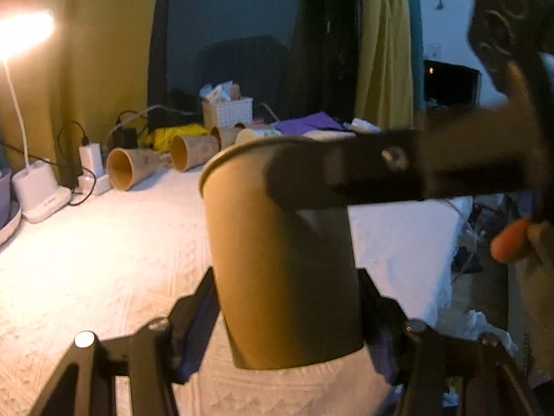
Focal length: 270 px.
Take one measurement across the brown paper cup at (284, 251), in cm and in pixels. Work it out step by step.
Real size ≈ 5.2 cm
Endpoints: (211, 264), (351, 240)
Size in pixels = √((351 − 211)² + (264 − 240)²) = 142 px
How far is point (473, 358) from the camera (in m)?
0.057
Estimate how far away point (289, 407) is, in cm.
13.3
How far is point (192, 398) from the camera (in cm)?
13.3
